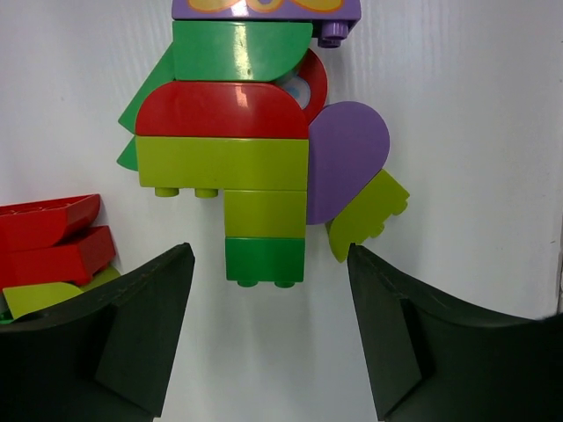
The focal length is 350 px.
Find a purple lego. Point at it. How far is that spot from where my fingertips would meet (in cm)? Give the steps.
Where the fingertips would meet: at (269, 254), depth ~ 14.9 cm
Purple lego: at (348, 134), depth ~ 15.4 cm
Forward = object depth - fingertip depth = 15.4 - 14.9 = 0.5 cm
Right of the fingertips ~ 3.5 cm
Down from the fingertips ~ -5.3 cm
Total distance = sqrt(forward**2 + right**2 + down**2) = sqrt(0.5**2 + 3.5**2 + (-5.3)**2) = 6.4 cm
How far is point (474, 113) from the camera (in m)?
0.179
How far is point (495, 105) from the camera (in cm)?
17.8
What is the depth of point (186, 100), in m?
0.122
